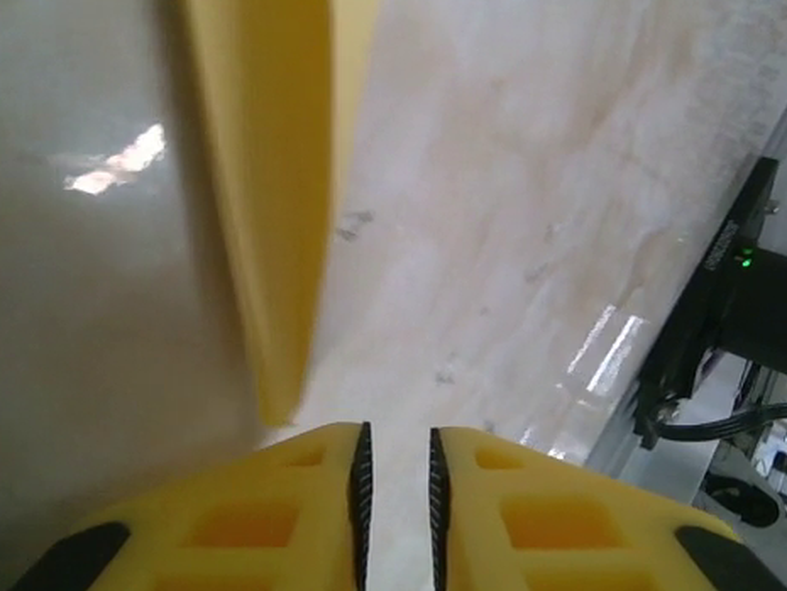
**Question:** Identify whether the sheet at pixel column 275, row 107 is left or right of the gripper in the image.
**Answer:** left

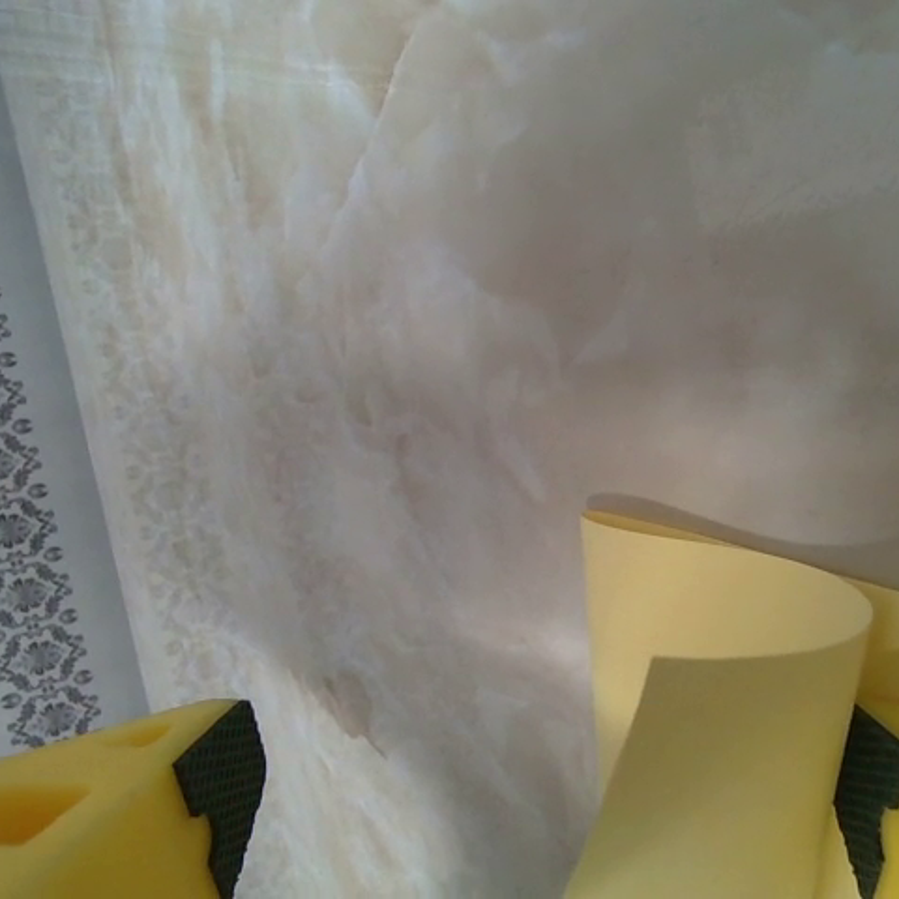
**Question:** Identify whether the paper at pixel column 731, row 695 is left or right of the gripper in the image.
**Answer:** right

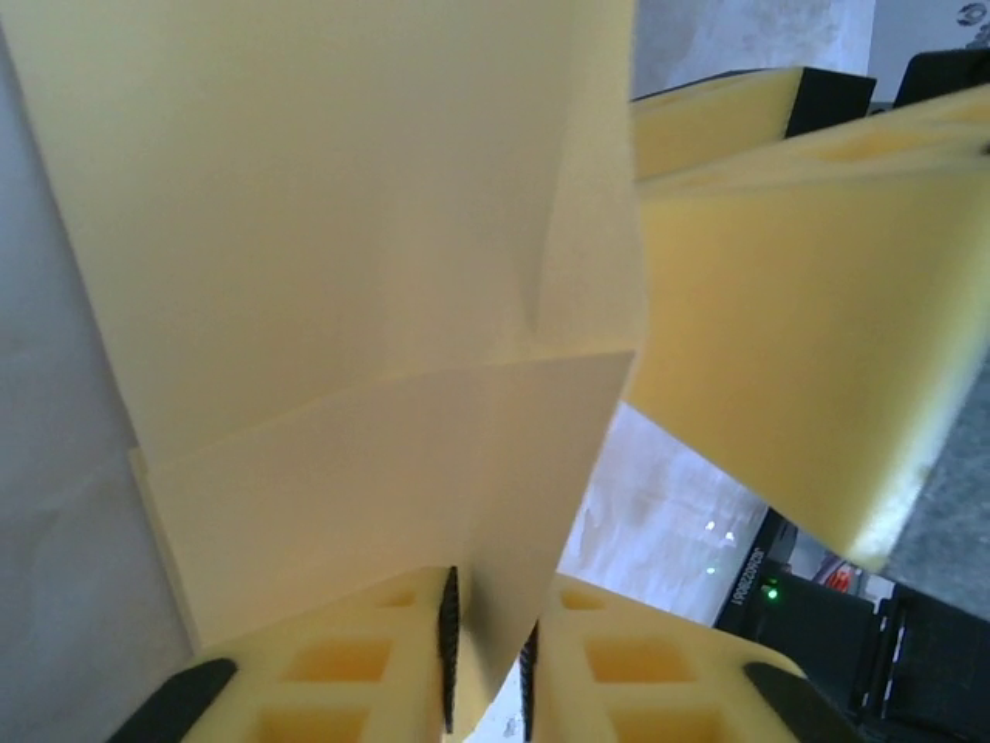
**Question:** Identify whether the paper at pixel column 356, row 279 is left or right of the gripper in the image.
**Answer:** left

